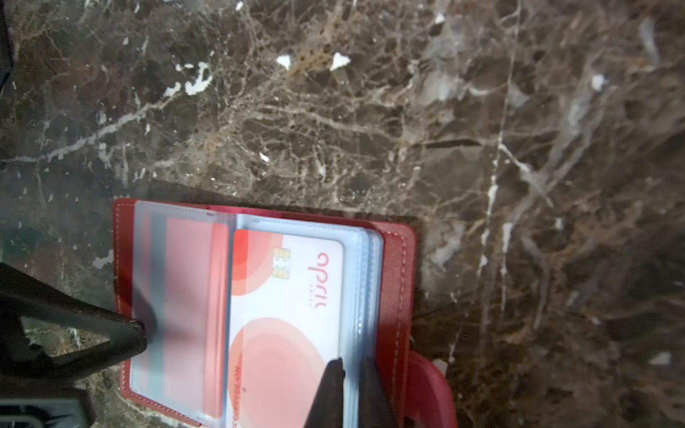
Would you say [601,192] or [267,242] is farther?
[267,242]

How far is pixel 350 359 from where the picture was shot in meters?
0.100

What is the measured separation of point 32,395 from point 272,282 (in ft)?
0.277

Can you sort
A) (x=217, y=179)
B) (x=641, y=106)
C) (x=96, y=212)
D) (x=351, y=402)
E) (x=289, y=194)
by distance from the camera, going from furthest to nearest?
(x=96, y=212), (x=217, y=179), (x=289, y=194), (x=351, y=402), (x=641, y=106)

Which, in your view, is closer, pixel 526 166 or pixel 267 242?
pixel 526 166

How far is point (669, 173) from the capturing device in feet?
0.229

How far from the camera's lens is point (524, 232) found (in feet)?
0.277

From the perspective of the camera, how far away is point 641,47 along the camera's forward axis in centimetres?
7.2

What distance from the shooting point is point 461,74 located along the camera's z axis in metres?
0.092

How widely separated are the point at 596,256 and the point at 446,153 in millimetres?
49

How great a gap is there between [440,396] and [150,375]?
0.147 m

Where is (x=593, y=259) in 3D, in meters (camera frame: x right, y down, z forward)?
(0.069, 0.012, 0.077)

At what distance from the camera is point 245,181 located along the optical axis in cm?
13.7

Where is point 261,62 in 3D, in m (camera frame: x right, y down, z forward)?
(-0.037, -0.065, 0.132)

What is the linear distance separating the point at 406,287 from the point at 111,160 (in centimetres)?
20.8

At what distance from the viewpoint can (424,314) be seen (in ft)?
0.323

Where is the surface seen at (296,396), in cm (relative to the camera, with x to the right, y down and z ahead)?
(-1.8, 6.6, 11.2)

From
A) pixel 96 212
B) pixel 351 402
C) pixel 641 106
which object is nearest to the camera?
pixel 641 106

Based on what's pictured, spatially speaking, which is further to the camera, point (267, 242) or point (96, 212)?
point (96, 212)

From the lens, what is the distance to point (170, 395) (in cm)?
14.6

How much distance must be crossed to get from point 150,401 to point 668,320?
0.213 metres

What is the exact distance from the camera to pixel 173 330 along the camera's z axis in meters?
0.142

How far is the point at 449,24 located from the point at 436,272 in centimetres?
7.7
